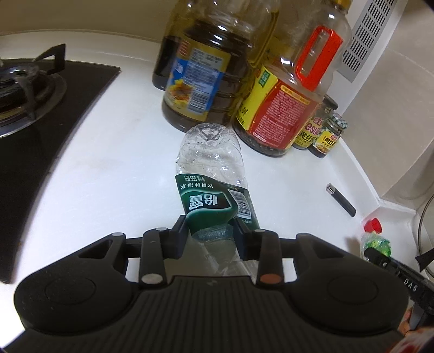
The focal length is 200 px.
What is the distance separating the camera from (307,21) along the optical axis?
0.198 metres

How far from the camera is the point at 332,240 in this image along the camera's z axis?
25.0 cm

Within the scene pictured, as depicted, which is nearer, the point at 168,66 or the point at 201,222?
the point at 201,222

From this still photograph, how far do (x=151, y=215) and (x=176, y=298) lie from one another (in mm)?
140

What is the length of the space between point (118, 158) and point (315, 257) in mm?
212

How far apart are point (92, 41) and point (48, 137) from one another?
346 millimetres

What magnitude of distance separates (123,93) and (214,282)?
13.06 inches

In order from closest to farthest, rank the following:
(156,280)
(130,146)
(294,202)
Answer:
1. (156,280)
2. (130,146)
3. (294,202)

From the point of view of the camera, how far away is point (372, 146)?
1.057 ft

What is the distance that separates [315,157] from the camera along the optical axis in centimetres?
40.8

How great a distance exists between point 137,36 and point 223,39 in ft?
1.039

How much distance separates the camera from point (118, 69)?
342mm

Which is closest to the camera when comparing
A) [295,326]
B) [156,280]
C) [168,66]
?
[295,326]

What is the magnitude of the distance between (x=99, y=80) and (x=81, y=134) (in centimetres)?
14.5

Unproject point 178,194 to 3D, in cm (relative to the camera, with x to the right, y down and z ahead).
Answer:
(-3.5, 2.3, 21.2)

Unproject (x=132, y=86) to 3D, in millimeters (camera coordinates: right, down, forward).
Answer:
(-145, -156, 327)

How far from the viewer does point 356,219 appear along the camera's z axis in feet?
1.030

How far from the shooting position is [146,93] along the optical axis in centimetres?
32.7

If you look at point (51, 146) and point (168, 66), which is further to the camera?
point (168, 66)

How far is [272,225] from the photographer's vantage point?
23.0cm

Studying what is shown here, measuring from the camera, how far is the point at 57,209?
144 mm

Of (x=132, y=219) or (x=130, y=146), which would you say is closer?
(x=132, y=219)

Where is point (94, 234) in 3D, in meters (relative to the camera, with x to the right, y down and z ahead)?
(-0.101, 0.054, 0.147)
